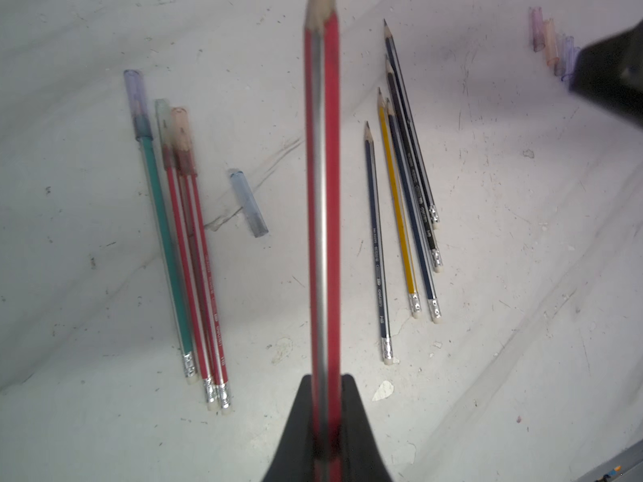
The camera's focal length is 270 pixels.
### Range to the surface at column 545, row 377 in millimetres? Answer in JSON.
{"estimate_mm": 241}

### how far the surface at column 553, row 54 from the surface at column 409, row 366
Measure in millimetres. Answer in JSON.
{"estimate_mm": 353}

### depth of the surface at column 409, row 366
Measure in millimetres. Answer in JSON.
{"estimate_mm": 216}

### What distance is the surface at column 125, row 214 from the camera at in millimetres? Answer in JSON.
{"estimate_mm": 189}

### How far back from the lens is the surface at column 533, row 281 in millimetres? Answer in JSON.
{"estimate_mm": 251}

